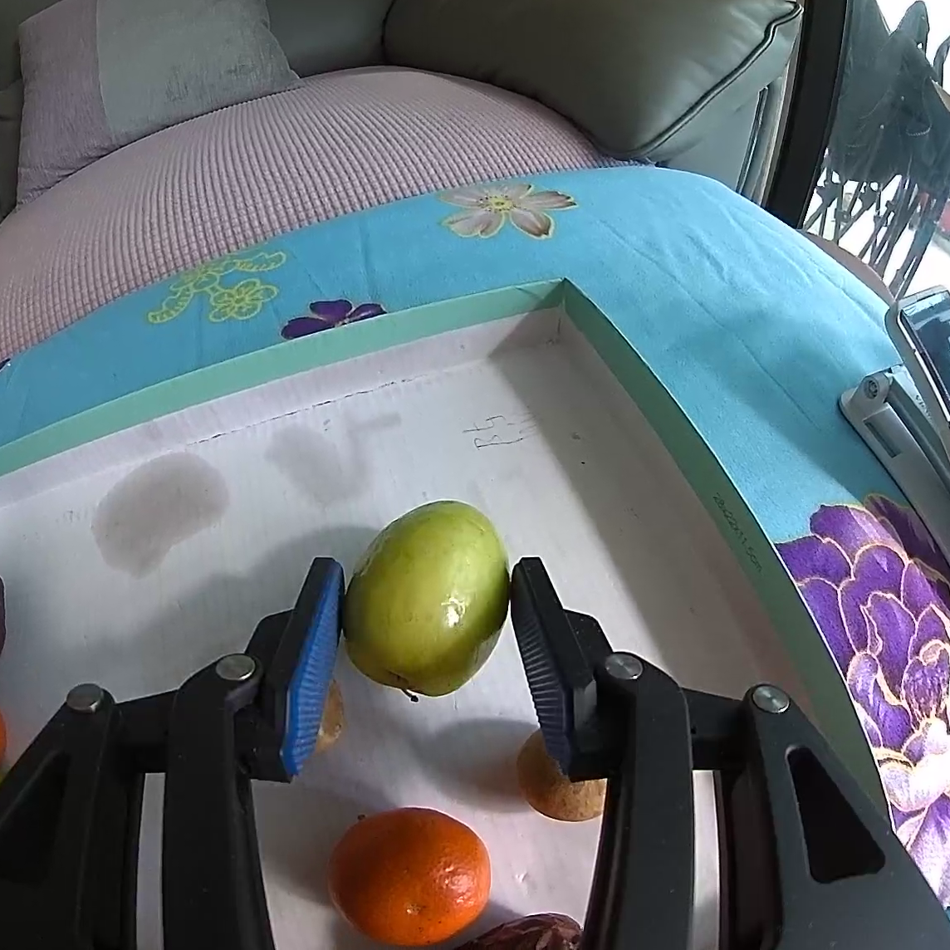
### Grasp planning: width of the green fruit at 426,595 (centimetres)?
Approximately 4 cm

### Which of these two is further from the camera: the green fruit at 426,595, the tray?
The tray

